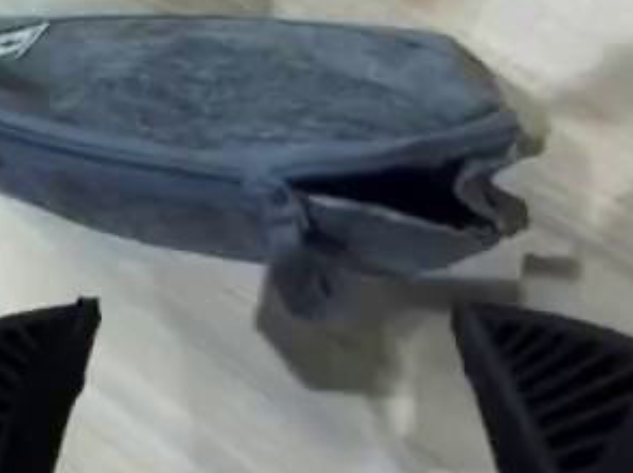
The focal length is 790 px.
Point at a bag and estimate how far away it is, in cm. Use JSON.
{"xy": [288, 143], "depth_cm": 20.9}
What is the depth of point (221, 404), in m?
0.33
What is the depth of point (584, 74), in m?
0.26
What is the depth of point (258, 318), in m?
0.32
